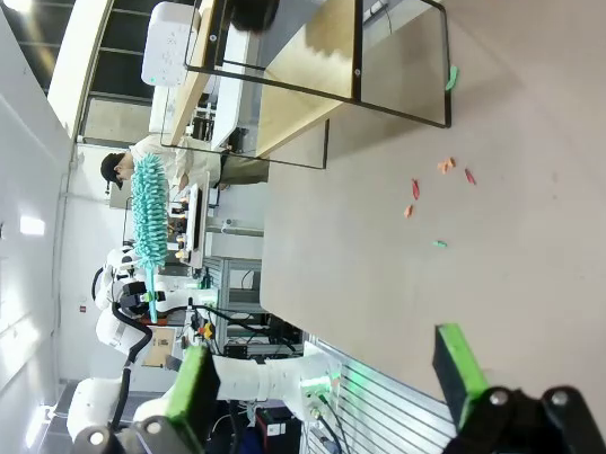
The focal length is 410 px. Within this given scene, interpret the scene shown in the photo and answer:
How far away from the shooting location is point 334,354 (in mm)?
1066

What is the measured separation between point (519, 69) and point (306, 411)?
3.149ft

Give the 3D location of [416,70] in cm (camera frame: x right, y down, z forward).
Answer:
(18.4, -25.4, 60.6)

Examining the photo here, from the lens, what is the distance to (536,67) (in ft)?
1.273

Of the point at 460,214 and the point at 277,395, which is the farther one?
the point at 277,395

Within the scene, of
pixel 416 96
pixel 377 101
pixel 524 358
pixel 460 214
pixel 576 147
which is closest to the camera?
pixel 576 147

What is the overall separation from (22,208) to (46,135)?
36.04 inches

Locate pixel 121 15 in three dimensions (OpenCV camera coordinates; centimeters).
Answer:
(-240.7, -277.0, 445.8)

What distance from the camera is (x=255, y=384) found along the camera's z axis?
991 mm

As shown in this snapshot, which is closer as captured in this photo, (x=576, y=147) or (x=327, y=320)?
(x=576, y=147)

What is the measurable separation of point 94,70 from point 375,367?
208.08 inches

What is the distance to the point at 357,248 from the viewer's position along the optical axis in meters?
0.740

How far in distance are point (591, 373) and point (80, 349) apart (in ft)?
19.602

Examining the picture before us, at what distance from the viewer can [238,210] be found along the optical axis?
12.782 ft

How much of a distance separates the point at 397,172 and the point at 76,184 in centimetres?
516.2

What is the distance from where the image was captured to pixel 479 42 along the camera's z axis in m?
0.473

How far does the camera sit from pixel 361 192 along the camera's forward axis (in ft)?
2.442

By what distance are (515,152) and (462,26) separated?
221 millimetres

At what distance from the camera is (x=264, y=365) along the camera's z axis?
3.370 feet

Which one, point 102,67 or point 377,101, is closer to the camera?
point 377,101

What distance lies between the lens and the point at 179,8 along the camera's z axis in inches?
19.76

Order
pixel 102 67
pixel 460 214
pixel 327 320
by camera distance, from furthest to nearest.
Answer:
pixel 102 67
pixel 327 320
pixel 460 214

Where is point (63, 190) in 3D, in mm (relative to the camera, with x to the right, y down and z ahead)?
(-3109, -454, 4630)
